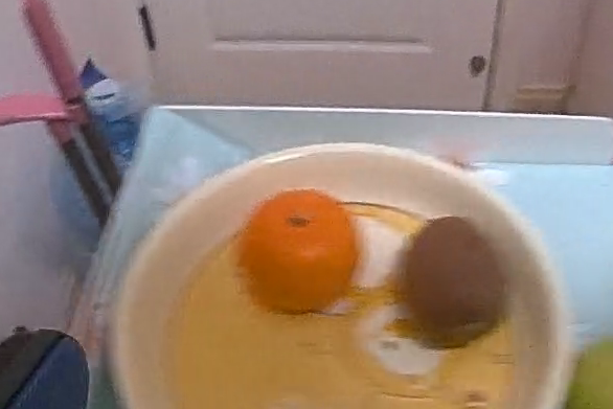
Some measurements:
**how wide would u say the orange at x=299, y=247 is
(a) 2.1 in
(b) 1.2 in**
a

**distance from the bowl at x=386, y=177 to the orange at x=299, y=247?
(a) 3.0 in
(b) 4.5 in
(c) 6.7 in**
a

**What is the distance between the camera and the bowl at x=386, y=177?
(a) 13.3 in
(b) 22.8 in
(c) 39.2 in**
a

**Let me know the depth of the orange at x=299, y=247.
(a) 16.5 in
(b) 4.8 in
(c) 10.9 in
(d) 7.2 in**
c

